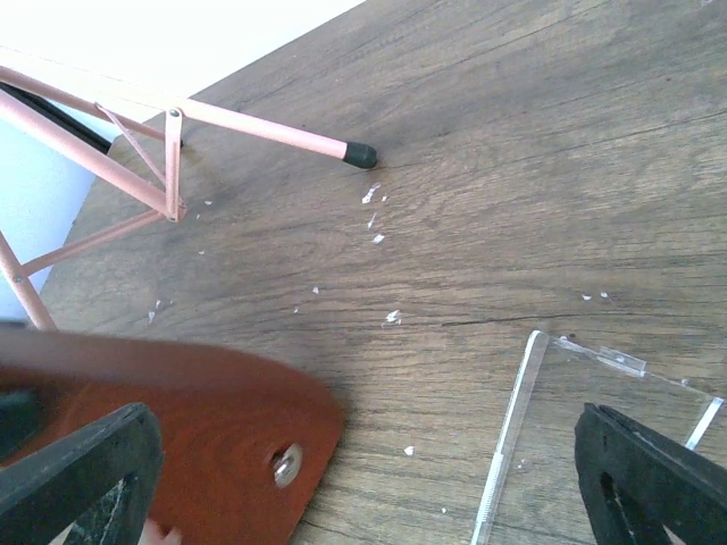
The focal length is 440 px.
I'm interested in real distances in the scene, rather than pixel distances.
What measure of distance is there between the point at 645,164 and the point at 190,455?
0.927 feet

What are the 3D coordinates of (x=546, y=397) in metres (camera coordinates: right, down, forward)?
(0.093, 0.063, 0.222)

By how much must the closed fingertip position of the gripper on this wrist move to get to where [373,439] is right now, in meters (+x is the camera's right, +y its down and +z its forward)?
(0.006, 0.066, 0.171)

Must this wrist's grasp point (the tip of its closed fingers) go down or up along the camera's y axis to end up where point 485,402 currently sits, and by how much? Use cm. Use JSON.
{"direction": "down", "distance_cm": 3.6}

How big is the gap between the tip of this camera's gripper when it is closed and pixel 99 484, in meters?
0.051

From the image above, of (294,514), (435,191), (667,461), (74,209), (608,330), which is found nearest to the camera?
(667,461)

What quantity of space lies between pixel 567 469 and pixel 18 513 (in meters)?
0.211

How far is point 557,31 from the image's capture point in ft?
1.055

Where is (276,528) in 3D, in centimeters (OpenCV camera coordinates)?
(-4.9, 14.8, 25.4)

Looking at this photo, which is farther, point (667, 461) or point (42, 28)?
point (42, 28)

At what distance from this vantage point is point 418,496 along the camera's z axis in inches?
9.31

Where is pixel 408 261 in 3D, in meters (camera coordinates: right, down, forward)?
(0.033, -0.007, 0.309)

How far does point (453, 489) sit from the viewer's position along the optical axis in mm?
228

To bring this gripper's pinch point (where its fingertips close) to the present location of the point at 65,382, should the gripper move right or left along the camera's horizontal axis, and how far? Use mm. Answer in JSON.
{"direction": "left", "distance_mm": 117}

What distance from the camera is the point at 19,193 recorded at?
73.7cm

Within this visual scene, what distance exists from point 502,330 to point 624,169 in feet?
0.377

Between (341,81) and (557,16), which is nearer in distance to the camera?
(557,16)

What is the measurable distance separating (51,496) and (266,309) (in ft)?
1.013

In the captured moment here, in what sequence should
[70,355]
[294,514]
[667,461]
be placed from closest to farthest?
1. [667,461]
2. [70,355]
3. [294,514]

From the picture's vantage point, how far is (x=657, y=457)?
0.069 meters

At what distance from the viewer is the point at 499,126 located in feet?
1.033

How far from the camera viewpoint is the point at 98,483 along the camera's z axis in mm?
74

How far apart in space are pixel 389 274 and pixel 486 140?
0.119m

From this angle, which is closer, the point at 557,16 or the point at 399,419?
the point at 399,419

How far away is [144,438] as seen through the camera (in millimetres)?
89

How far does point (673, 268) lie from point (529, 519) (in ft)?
0.456

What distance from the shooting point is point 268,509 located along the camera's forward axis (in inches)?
9.68
